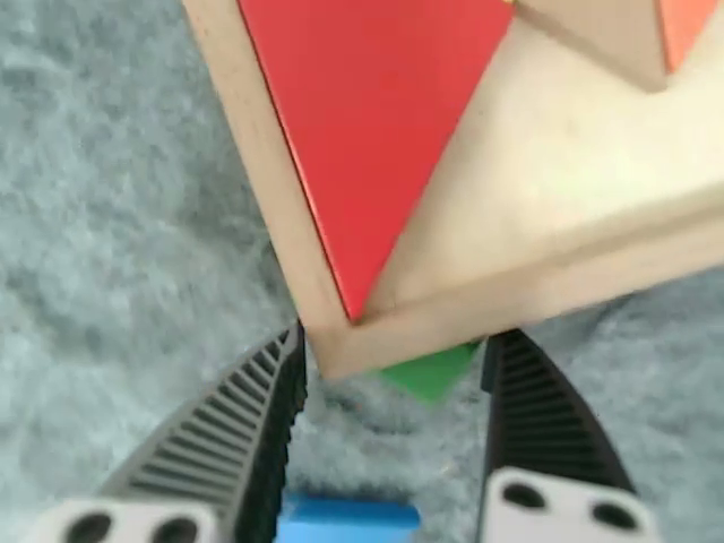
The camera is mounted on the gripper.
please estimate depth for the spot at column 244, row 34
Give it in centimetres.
10.8
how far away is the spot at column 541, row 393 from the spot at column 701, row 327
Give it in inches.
2.6
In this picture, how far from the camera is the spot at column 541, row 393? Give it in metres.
0.097
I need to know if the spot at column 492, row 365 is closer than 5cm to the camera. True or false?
False.
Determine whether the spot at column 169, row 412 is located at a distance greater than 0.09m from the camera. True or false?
True.
